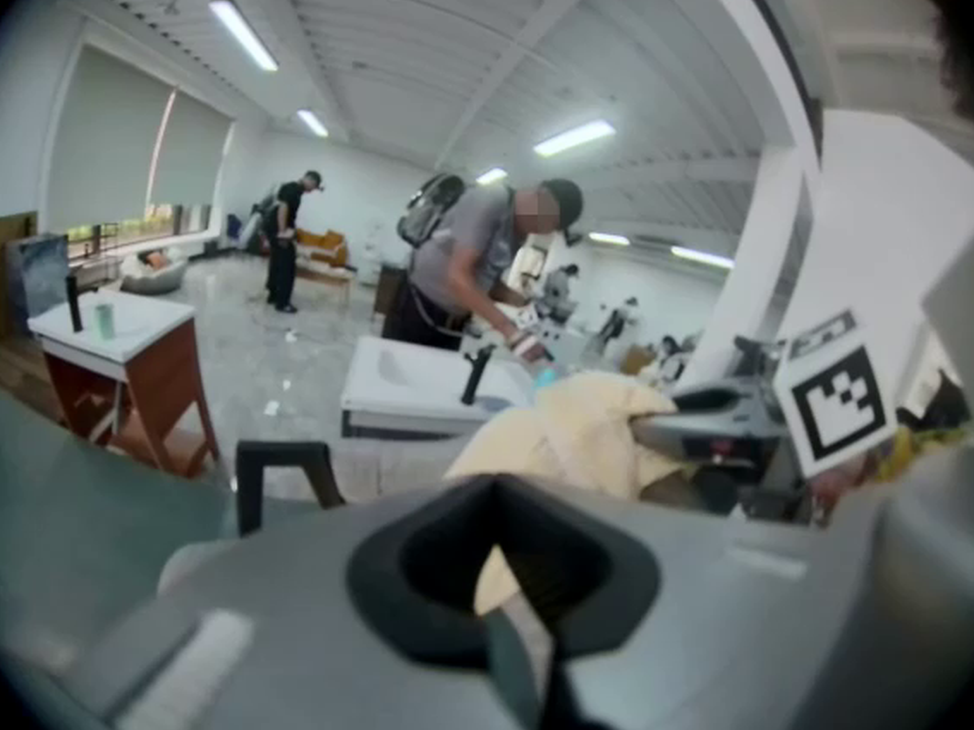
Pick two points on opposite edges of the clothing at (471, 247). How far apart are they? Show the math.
True size ≈ 33.1 cm
Opposite edges: (439, 220), (503, 273)
Apparent size = √((503 - 439)² + (273 - 220)²) = 83 px
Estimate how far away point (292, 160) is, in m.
3.689
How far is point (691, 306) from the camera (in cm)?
423.1
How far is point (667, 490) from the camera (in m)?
0.177
